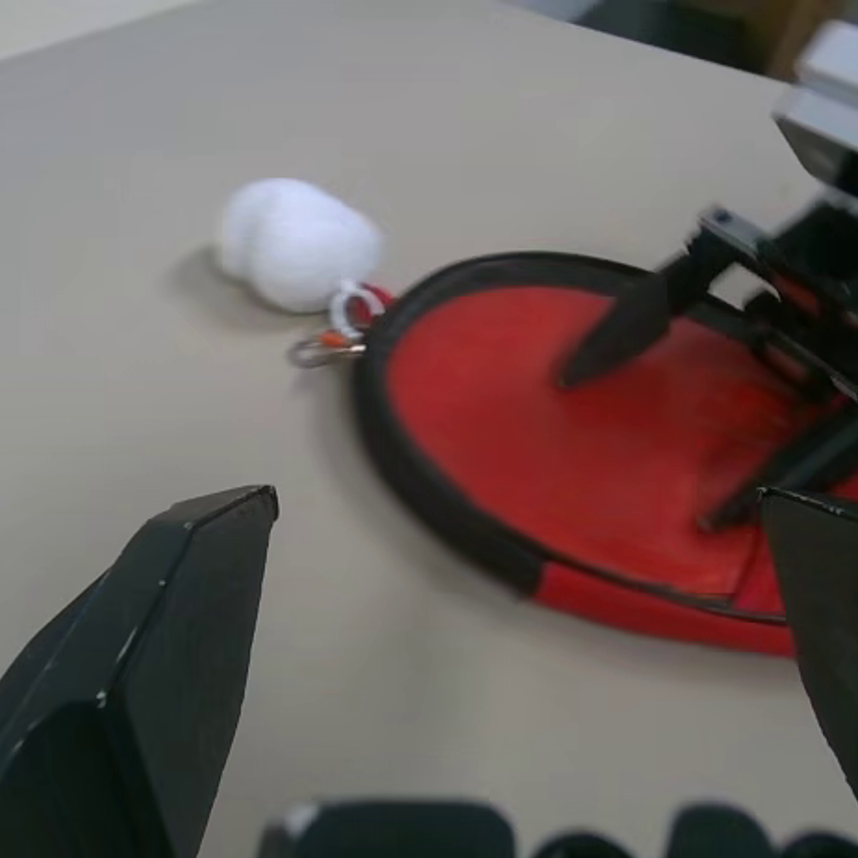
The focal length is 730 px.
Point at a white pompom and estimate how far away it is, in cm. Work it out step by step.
Location: (297, 241)
Edge pixels: (226, 204), (354, 281)
Size in the image = sqrt((354 - 226)^2 + (281 - 204)^2) = 149 px
True size: about 5.7 cm
Distance from the camera = focal length * true size / size in the image = 730 * 5.7 / 149 = 27.9 cm
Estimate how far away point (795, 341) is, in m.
0.263
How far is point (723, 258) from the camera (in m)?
0.261
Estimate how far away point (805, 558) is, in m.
0.092
